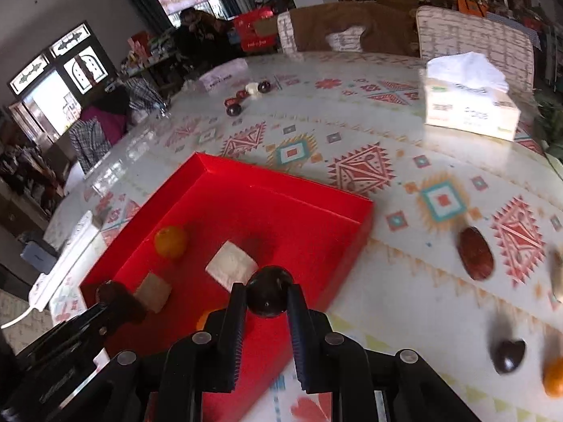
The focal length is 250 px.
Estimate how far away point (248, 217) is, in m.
0.25
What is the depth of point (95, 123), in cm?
81.9
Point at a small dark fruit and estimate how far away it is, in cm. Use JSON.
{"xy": [269, 297], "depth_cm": 11.4}
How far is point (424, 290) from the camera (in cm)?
15.3
